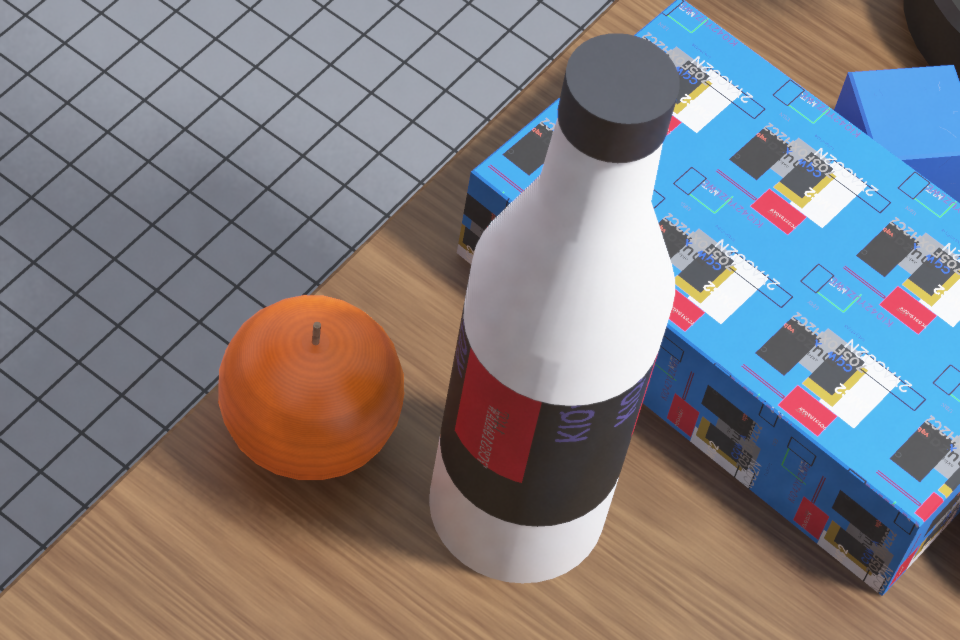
By my estimate, the bottle seen at (561, 328) is 69.3 centimeters from the camera.
The camera's distance to point (45, 67) comes out to 168.8 centimeters.
The camera's distance to point (593, 73) comes out to 63.8 centimeters.
The camera is separated from point (576, 518) by 78.4 centimeters.
The picture puts point (921, 149) at a depth of 88.1 centimeters.
The estimated distance from the bottle seen at (561, 328) to point (921, 149) is 24.1 centimeters.
From the viewpoint of this photo, point (550, 71) is 93.5 centimeters away.
When point (339, 191) and point (805, 495) are compared by distance to the camera, the closer is point (805, 495).
